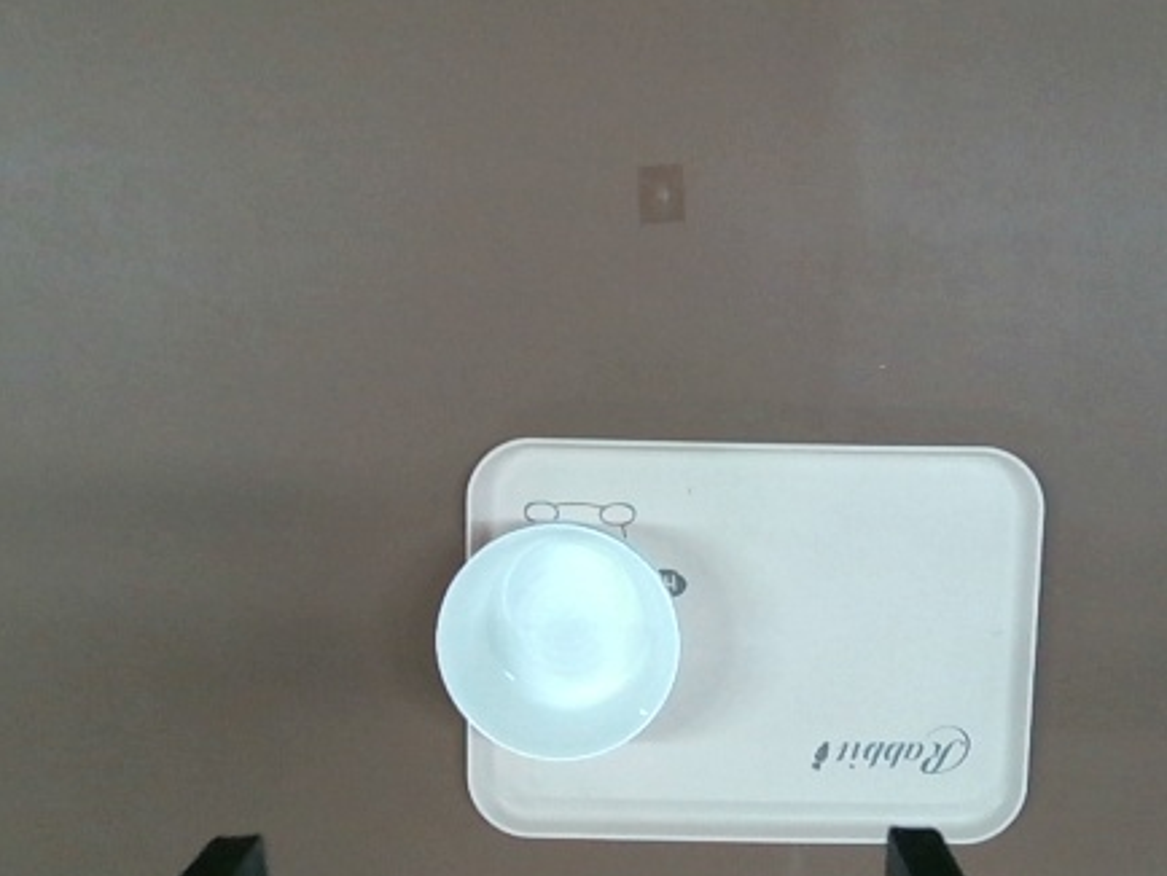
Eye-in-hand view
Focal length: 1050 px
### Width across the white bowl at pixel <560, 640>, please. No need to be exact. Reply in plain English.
The true width of the white bowl at pixel <560, 640> is 5 inches.

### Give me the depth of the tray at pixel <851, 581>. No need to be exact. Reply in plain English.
The z-distance from the camera to the tray at pixel <851, 581> is 22 inches.

